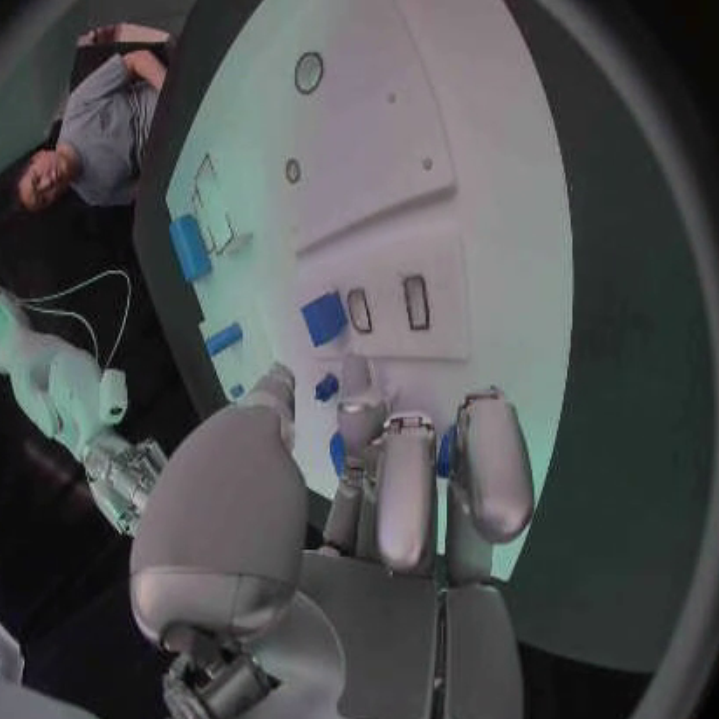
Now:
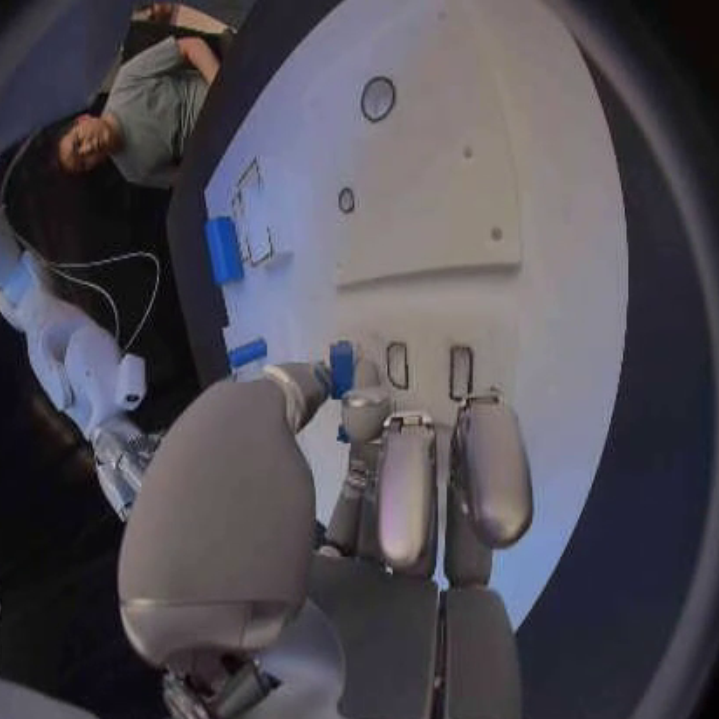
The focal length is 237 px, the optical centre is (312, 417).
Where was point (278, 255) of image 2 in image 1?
[239, 238]
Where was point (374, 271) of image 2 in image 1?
[325, 229]
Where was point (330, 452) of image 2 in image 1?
[308, 413]
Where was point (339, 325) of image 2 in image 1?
[302, 288]
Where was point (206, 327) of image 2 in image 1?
[183, 328]
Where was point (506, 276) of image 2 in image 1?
[444, 201]
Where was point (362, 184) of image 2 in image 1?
[304, 152]
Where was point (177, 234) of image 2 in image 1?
[144, 244]
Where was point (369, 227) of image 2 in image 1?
[315, 190]
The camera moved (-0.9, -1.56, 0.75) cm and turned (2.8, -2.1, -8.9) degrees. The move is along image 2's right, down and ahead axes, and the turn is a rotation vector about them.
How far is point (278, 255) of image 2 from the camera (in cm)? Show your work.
Match in image 1: (239, 238)
Lens distortion: too large to triangulate
Estimated depth: about 17.0 cm
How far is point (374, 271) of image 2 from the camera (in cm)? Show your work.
Match in image 1: (325, 229)
Lens distortion: too large to triangulate
Estimated depth: about 12.1 cm
